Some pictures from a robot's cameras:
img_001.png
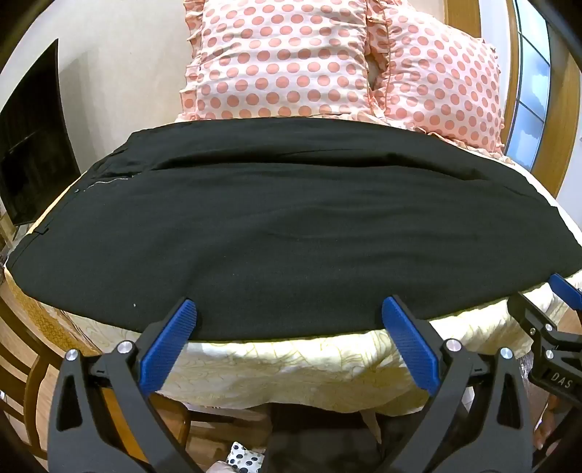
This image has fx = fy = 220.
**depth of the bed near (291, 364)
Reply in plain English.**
In camera coordinates, the bed near (291, 364) has a depth of 3.8 inches.

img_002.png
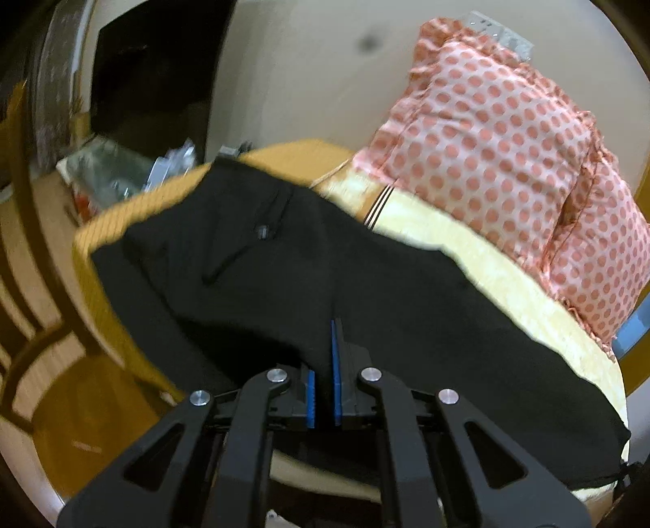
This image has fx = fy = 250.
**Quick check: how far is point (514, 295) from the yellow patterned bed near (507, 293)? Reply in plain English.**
The estimated distance from the yellow patterned bed near (507, 293) to point (514, 295) is 0.9 inches.

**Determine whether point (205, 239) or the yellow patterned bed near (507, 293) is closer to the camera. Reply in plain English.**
Between point (205, 239) and the yellow patterned bed near (507, 293), the lens is nearest to point (205, 239).

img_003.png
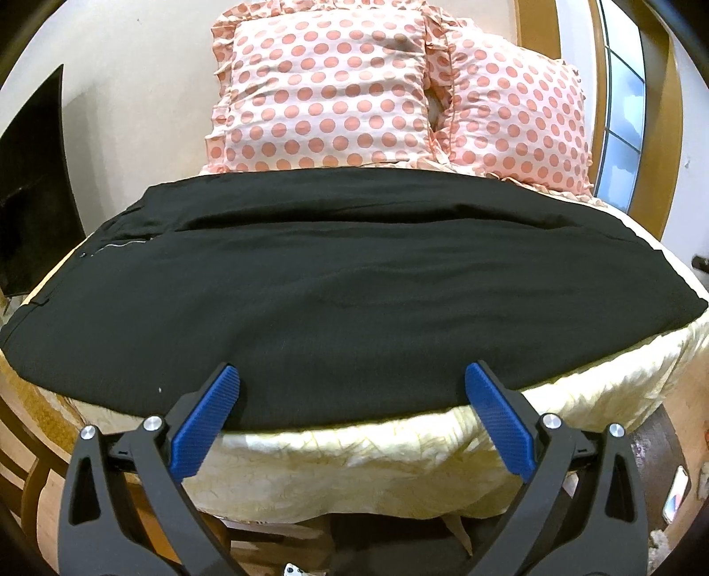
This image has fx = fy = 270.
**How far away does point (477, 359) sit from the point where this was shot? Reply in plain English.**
Measured from the camera, point (477, 359) is 4.7 inches away.

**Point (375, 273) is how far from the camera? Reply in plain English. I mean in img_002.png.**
The camera sees point (375, 273) at a depth of 7.8 inches.

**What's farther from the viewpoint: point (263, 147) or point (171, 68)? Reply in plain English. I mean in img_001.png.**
As for point (263, 147) and point (171, 68), the farther away is point (171, 68).

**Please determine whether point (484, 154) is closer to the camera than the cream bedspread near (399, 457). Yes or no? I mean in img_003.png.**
no

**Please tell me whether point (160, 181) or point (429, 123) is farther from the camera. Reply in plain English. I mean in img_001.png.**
Out of point (160, 181) and point (429, 123), the one further from the camera is point (429, 123).

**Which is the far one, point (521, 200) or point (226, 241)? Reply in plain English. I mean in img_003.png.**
Between point (521, 200) and point (226, 241), the greater distance from the camera belongs to point (521, 200).

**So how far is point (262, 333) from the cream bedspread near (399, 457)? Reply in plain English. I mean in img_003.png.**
The vector from point (262, 333) to the cream bedspread near (399, 457) has a length of 3.4 inches.

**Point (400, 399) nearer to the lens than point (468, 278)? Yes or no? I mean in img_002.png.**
yes

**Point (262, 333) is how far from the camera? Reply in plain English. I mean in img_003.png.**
The distance between the camera and point (262, 333) comes out to 5.1 inches.

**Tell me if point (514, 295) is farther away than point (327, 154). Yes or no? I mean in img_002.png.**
no

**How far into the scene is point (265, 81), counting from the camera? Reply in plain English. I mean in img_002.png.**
The distance between the lens and point (265, 81) is 23.0 inches.

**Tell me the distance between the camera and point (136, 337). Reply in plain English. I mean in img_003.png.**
The camera sees point (136, 337) at a depth of 4.6 inches.

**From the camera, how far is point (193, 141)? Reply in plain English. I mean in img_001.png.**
The estimated depth of point (193, 141) from the camera is 10.5 inches.

